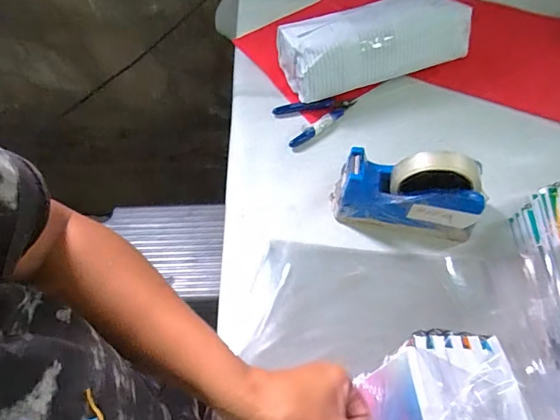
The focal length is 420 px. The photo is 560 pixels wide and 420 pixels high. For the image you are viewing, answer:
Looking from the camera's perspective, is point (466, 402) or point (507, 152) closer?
point (466, 402)

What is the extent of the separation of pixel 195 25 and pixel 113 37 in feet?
0.74

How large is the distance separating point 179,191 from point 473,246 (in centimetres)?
98.1

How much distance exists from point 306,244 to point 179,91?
80.5cm

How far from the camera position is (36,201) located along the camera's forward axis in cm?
24.9

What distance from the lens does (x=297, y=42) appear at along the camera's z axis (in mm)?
556

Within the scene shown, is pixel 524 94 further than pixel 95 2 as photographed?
No

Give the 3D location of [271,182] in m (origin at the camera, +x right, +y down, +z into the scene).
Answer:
(-0.011, -0.036, 0.553)

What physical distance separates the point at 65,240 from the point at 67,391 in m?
0.14

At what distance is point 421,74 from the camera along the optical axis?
616 millimetres

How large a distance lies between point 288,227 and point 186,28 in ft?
2.10

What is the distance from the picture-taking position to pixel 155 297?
0.31 m

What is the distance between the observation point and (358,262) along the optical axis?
0.49 m

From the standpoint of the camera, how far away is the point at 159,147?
1.28 m

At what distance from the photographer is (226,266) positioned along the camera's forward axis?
483 mm

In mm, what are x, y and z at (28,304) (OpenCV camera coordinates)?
(-147, 55, 244)

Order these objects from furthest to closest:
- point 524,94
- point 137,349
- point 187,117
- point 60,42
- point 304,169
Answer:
point 187,117, point 60,42, point 524,94, point 304,169, point 137,349

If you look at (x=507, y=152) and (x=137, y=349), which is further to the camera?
(x=507, y=152)

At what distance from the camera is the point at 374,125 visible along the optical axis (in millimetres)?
589

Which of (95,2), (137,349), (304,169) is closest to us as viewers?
(137,349)

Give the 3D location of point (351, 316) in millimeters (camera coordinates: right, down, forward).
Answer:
(79, 117, 462)

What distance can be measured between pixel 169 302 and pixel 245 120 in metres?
0.34

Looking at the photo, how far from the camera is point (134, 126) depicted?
1259 millimetres
